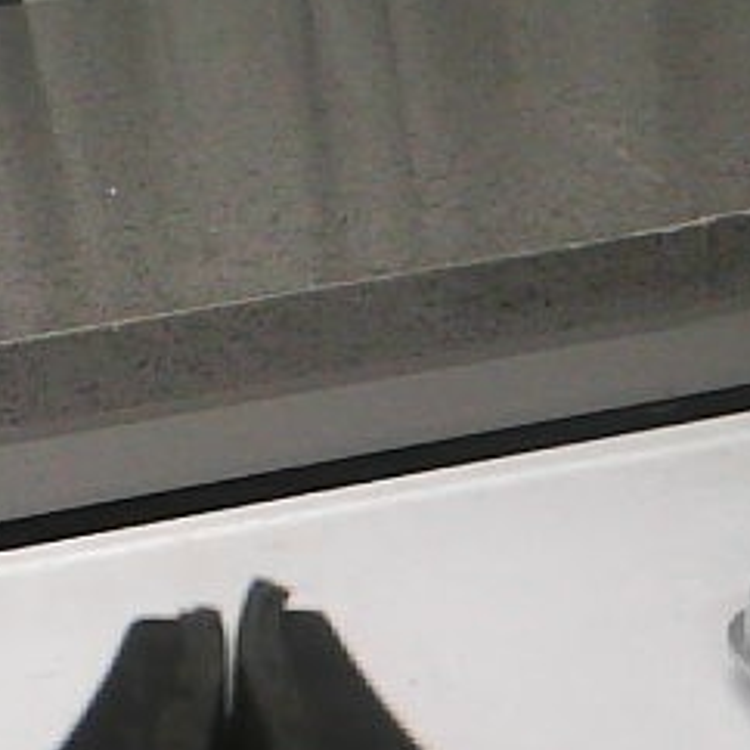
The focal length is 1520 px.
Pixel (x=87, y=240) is 4 inches above the table.
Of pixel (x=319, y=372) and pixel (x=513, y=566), pixel (x=319, y=372) is higher.
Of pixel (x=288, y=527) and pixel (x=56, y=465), pixel (x=288, y=527) is lower.
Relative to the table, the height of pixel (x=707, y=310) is 2 inches.
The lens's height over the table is 14 inches.
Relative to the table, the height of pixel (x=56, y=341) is 4 inches.
